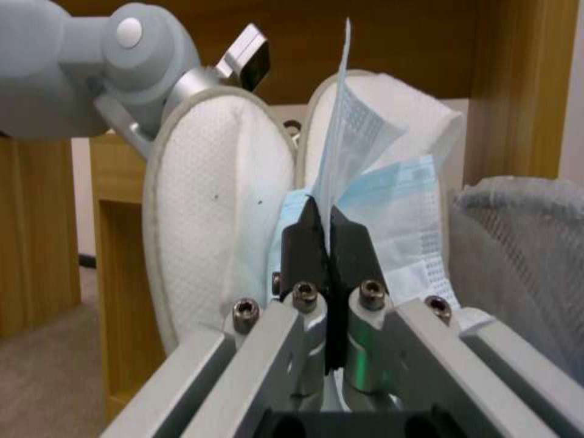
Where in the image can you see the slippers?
(212,212)

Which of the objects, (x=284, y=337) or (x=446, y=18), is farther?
(x=446, y=18)

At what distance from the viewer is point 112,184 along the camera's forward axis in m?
0.618

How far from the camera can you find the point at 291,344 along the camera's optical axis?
0.081 metres

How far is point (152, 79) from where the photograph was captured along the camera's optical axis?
265mm

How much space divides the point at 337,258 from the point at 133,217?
0.691 m

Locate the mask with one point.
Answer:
[389,201]

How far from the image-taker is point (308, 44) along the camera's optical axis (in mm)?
706

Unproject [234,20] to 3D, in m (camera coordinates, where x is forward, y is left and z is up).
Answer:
(0.752, 0.147, 0.381)

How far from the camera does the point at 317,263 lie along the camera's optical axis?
11.1 centimetres

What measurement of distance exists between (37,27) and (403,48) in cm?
61.8

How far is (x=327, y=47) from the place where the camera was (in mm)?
693

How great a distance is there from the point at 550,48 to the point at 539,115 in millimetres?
47

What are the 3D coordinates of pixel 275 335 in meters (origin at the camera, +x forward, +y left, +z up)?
(0.078, 0.004, -0.023)

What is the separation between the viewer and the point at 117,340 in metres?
0.691

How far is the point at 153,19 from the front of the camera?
259 millimetres

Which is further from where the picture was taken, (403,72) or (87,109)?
(403,72)
